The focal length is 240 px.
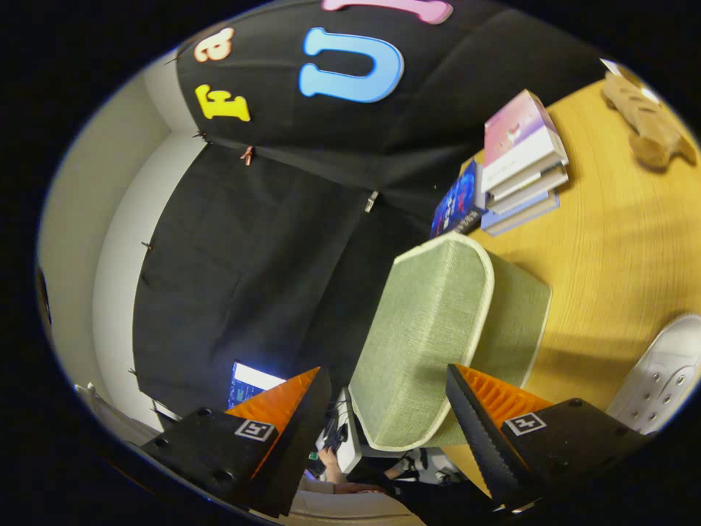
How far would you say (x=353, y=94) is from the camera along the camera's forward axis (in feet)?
1.825

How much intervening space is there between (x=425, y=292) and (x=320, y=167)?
102.8 cm

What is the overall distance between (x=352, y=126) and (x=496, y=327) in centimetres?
84.9

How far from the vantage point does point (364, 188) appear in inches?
41.86

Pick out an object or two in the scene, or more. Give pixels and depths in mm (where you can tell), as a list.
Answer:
- storage box [441, 336]: 200 mm
- table [631, 241]
- brown plush toy [649, 120]
- lit screen [247, 383]: 819 mm

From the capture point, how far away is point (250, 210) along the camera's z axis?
43.83 inches

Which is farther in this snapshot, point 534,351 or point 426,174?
point 426,174

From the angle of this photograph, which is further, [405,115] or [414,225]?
[414,225]

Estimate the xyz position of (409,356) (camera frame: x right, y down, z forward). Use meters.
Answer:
(0.053, 0.102, 0.207)

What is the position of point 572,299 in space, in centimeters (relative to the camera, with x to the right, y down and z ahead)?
(27.6, 5.0, 20.1)

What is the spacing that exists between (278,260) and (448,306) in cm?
96.2

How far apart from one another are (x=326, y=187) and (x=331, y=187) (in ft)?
0.094

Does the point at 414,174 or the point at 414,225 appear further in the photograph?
the point at 414,225

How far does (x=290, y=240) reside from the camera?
108.0 centimetres

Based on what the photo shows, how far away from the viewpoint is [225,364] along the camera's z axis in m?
0.987

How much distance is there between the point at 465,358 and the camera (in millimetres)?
193

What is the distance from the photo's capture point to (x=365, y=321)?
1006 mm

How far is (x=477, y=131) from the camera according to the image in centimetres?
53.4
